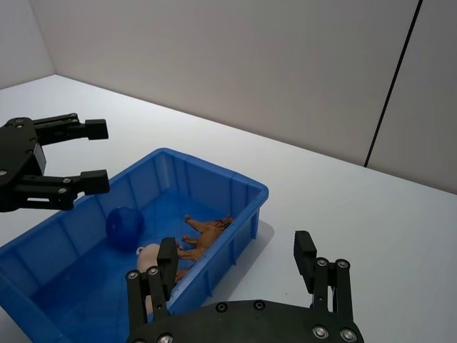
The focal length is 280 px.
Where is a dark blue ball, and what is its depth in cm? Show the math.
Location: (125, 227)
Edges: (120, 251), (127, 207)
Size in pixels = sqrt((127 - 120)**2 + (251 - 207)**2) = 45 px
Real size ~ 5.6 cm
Depth = focal length * real size / size in pixels = 280 * 5.6 / 45 = 34.8 cm
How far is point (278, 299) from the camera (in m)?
0.30
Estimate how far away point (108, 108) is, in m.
0.69
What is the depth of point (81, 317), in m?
0.28
